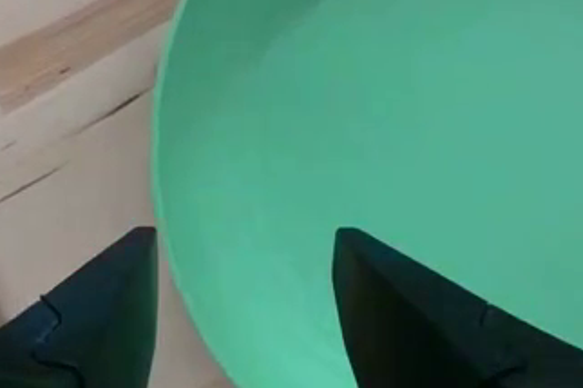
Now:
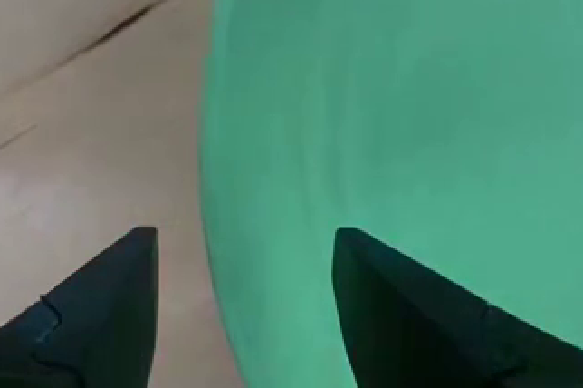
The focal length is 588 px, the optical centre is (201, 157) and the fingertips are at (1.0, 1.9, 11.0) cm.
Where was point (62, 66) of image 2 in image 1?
[88, 127]
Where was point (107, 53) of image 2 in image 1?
[114, 120]
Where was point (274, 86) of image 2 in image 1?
[204, 136]
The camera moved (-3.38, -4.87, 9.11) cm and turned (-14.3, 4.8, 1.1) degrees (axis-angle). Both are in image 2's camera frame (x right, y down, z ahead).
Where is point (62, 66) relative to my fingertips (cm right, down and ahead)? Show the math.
In image 1: (88, 127)
Lens distortion: small
Corrected for the turn = (88, 127) rotated by (14.3, -4.8, -1.1) degrees = (27, -25)
Parallax in y = -25 − 66 = -91 px
Pixels from centre = -25 − 157 = -182 px
Depth = (focal length × move down − pixels from centre × move ahead) ÷ parallax = (588 × (-4.87) − (-182) × 9.11) ÷ (-91) = (-2863.56 − (-1658.02)) ÷ (-91) = -1205.54 ÷ (-91) = 13.2 cm
Right of the camera = (x − centre x) × depth ÷ focal length = (62 − 201) × 13.2 ÷ 588 = -3.1 cm
Down from the camera = (y − centre y) × depth ÷ focal length = (66 − 157) × 13.2 ÷ 588 = -2.0 cm
Offset = (right, down, depth) − fingertips = (-3.1, -2.0, 13.2) − (1.0, 1.9, 11.0) = (-4.1, -3.9, 2.2) cm
Between the fingers? no
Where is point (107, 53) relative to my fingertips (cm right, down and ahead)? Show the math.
In image 1: (114, 120)
Lens distortion: small
Corrected for the turn = (114, 120) rotated by (14.3, -4.8, -1.1) degrees = (55, -33)
Parallax in y = -33 − 53 = -86 px
Pixels from centre = -33 − 157 = -190 px
Depth = (focal length × move down − pixels from centre × move ahead) ÷ parallax = (588 × (-4.87) − (-190) × 9.11) ÷ (-86) = (-2863.56 − (-1730.9)) ÷ (-86) = -1132.66 ÷ (-86) = 13.2 cm
Right of the camera = (x − centre x) × depth ÷ focal length = (107 − 201) × 13.2 ÷ 588 = -2.1 cm
Down from the camera = (y − centre y) × depth ÷ focal length = (53 − 157) × 13.2 ÷ 588 = -2.3 cm
Offset = (right, down, depth) − fingertips = (-2.1, -2.3, 13.2) − (1.0, 1.9, 11.0) = (-3.1, -4.2, 2.2) cm
Between the fingers? no
